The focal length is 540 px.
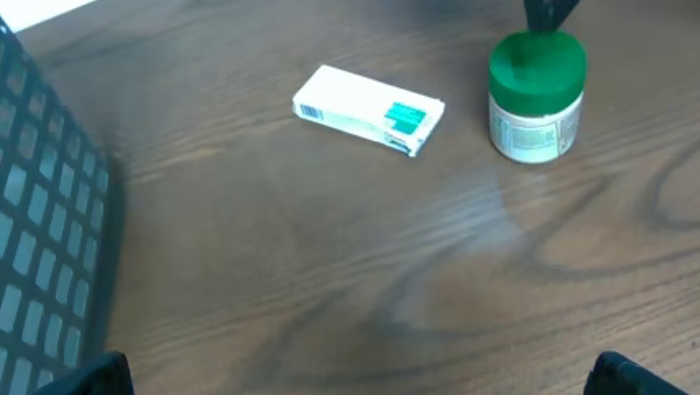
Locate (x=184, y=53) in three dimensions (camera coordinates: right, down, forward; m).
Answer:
(-0.181, -0.158, 0.586)

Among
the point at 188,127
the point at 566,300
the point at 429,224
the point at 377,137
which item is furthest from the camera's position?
the point at 188,127

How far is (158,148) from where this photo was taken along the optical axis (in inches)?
20.25

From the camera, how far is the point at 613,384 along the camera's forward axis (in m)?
0.085

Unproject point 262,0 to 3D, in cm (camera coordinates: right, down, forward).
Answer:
(-10.1, -22.5, 60.9)

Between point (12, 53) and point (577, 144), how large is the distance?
0.412 meters

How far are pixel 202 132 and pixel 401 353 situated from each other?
28.6 cm

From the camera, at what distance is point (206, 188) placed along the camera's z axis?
18.69 inches

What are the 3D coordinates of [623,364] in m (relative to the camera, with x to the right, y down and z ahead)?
(0.044, 0.027, 0.084)

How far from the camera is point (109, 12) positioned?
26.17 inches

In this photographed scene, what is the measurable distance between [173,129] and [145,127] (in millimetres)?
33

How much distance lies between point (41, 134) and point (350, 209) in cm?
22.8

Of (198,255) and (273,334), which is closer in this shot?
(273,334)

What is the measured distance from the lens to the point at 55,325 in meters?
0.341

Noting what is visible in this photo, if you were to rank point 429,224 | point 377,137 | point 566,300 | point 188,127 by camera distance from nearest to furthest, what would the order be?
1. point 566,300
2. point 429,224
3. point 377,137
4. point 188,127

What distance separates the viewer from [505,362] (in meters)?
0.346

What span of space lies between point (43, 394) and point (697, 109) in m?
0.475

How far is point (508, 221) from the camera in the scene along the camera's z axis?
398mm

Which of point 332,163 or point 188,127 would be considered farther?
point 188,127

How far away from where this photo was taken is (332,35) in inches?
21.64

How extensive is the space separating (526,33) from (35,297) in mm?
368

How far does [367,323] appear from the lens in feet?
1.241

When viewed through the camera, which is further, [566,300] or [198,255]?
[198,255]
